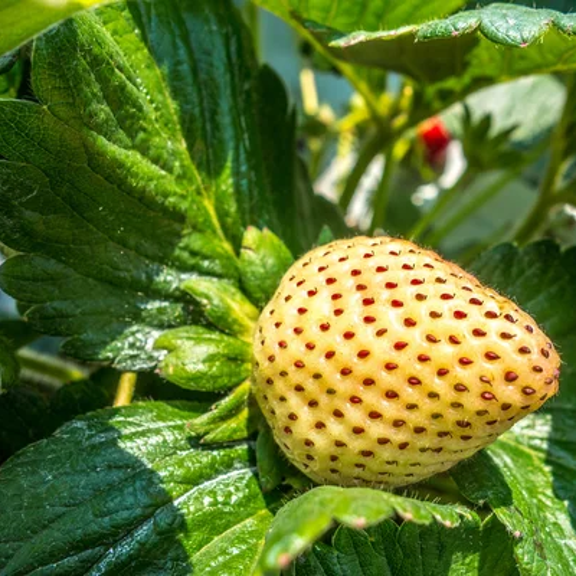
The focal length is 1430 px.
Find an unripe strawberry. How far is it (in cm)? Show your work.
Location: (392, 365)
Endpoints: (257, 359), (556, 367)
Apparent span = √((556 - 257)² + (367 - 359)²) = 299 px
Real span ≈ 3.7 cm
Distance from the camera = focal length · real span / apparent span = 1430 · 3.7 / 299 = 17.7 cm
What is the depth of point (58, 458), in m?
0.180
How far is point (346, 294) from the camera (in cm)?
18.0
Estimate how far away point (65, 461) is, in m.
0.179
